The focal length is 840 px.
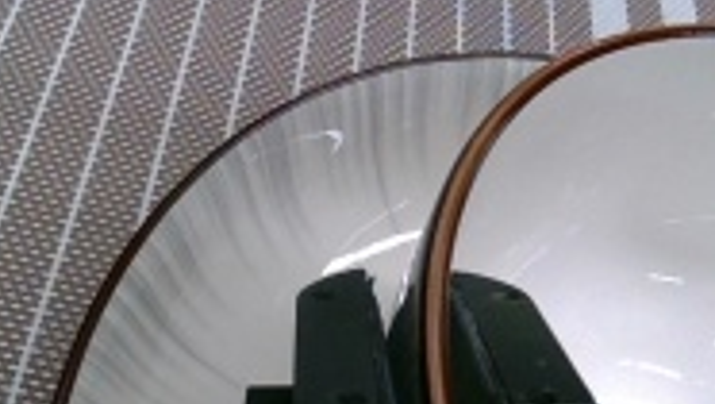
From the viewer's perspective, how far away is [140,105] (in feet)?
0.592

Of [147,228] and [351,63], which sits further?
[351,63]

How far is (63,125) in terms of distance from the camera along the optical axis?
0.172 m

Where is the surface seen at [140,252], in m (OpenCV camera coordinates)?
(-0.032, 0.007, 0.122)

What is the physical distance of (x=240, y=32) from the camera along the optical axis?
20.0cm

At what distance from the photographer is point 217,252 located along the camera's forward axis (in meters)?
0.136

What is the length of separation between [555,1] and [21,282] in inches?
6.30

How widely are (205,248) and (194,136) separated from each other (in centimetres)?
5.1

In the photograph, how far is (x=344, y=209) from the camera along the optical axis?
0.156 metres

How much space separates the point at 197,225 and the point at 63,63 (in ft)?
0.233

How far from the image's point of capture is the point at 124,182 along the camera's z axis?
6.62 inches

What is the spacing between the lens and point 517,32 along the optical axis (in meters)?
0.225

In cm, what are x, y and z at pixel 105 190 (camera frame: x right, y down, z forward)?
(-5.0, -0.2, 16.6)

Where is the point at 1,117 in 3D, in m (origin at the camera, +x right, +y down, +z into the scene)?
(-0.072, -0.017, 0.170)

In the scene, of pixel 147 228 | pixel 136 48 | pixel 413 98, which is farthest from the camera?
pixel 136 48

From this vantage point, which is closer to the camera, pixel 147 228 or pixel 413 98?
pixel 147 228

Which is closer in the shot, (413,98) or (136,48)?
(413,98)

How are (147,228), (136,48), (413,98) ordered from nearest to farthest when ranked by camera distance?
(147,228)
(413,98)
(136,48)

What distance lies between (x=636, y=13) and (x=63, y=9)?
0.153 m

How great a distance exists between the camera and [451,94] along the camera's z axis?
16.4 cm

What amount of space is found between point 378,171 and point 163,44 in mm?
65

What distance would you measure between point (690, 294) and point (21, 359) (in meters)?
0.117

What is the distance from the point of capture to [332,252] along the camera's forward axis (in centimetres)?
15.5
